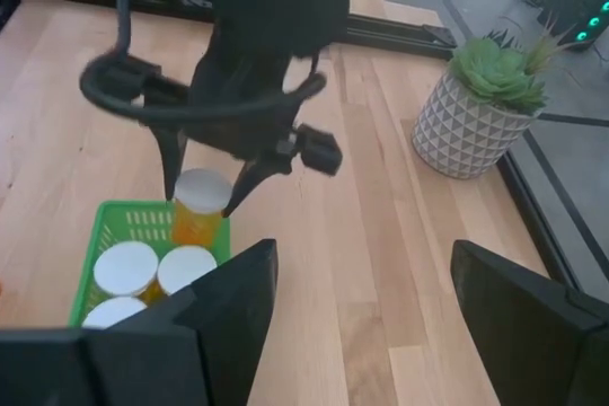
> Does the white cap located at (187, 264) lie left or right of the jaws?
Left
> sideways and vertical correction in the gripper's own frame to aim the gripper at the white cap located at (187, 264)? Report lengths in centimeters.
12.7cm to the left and 9.5cm down
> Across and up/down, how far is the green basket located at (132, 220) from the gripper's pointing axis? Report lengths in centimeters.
18.7cm to the left and 7.2cm down
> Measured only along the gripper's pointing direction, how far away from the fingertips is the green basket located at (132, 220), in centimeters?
20.2cm
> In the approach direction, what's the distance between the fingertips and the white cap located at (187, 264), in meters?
0.165m
